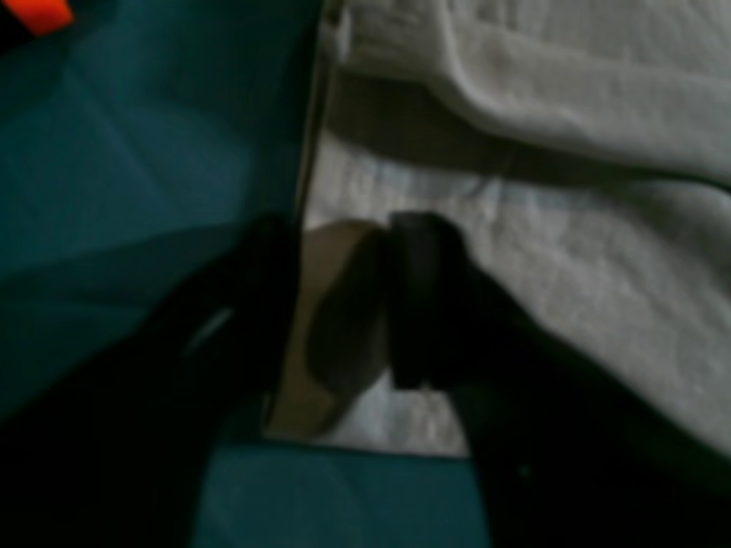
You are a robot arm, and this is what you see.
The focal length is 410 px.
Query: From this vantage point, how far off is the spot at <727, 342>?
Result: about 13.1 cm
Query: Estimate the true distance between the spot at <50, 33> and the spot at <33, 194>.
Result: about 3.9 cm
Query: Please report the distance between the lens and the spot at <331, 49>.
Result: about 10.5 cm
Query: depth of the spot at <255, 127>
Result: about 10.6 cm
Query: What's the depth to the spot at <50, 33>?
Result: about 9.6 cm
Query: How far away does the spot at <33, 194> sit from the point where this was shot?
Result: about 9.6 cm
